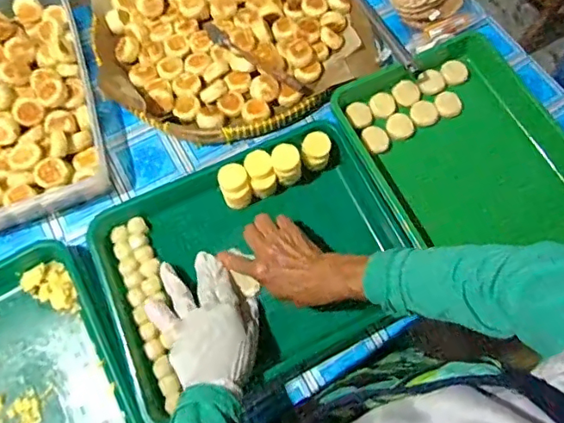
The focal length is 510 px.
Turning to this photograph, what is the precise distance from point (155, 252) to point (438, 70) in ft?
1.560

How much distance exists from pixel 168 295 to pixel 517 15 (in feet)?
5.374

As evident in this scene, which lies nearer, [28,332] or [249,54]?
[28,332]

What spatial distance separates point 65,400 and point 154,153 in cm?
31.6

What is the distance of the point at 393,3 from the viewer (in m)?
0.790

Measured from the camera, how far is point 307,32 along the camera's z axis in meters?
0.767

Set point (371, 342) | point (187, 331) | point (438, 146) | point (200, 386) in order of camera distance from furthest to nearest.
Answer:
point (438, 146)
point (371, 342)
point (187, 331)
point (200, 386)

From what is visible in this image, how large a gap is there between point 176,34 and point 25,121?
0.819 feet

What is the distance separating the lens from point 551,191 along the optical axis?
0.693 metres

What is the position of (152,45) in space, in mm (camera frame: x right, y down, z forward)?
(-199, -260, 770)

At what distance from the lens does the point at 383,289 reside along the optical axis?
544mm

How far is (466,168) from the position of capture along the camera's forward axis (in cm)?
72.1

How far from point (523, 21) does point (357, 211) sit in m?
1.330

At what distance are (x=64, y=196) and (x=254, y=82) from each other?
0.301 m

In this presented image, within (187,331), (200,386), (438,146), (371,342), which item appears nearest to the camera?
(200,386)

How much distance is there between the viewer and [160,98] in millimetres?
719

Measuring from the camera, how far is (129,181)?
0.725 m

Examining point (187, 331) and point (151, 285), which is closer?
point (187, 331)

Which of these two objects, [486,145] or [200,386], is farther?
[486,145]

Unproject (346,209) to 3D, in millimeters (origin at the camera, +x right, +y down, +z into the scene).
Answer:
(89, -7, 702)

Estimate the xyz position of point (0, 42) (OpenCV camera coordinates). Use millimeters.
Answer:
(-410, -250, 740)

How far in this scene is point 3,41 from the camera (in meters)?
0.739

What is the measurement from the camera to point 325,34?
758 mm
